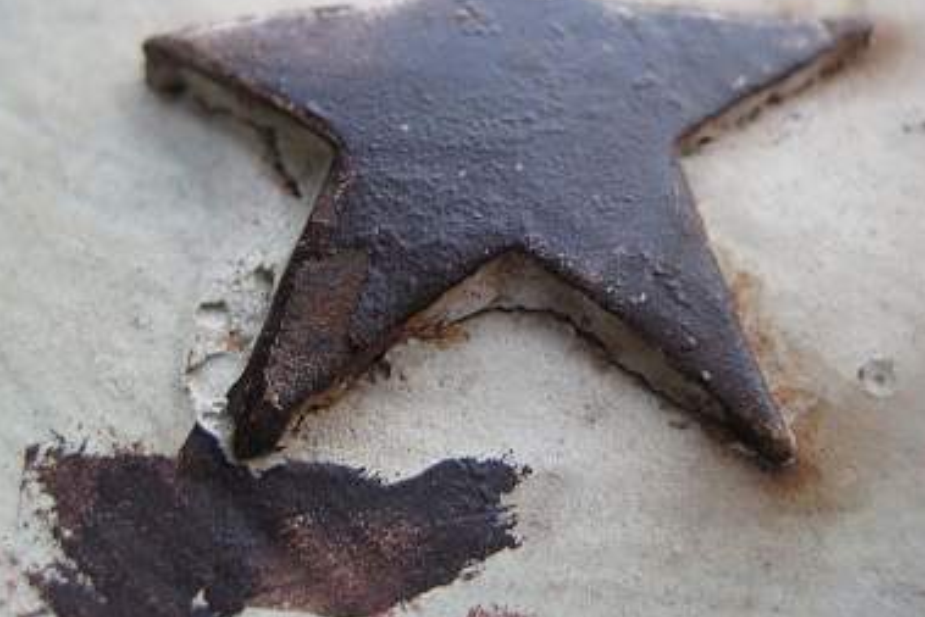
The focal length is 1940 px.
Input: Give the depth of the five-pointed star seen at column 499, row 159 relative to the camera. Answer in centimetres. Answer in JSON.
Output: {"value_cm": 13.3}
